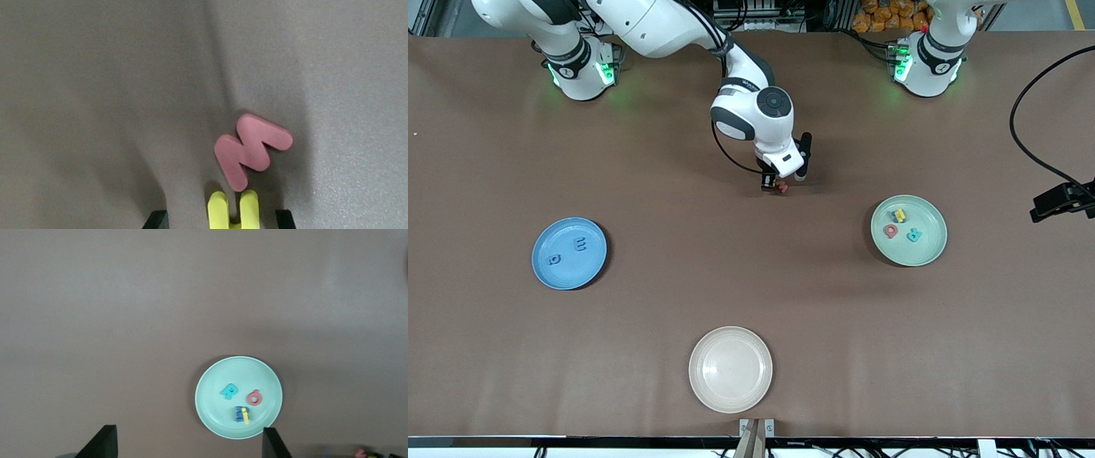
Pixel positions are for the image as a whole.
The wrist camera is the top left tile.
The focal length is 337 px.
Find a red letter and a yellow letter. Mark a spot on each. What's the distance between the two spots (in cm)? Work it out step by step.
Red letter: at (250, 147), depth: about 15.0 cm
Yellow letter: at (234, 219), depth: about 16.0 cm
Gap across the image: about 3.7 cm
Depth gap = 16.0 - 15.0 = 1.0 cm
Straight-line distance = sqrt(gap across the image^2 + depth gap^2) = sqrt(3.7^2 + 1.0^2) = 3.8 cm
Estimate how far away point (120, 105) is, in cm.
15.6
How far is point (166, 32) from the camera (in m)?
0.151
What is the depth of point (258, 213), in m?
0.155
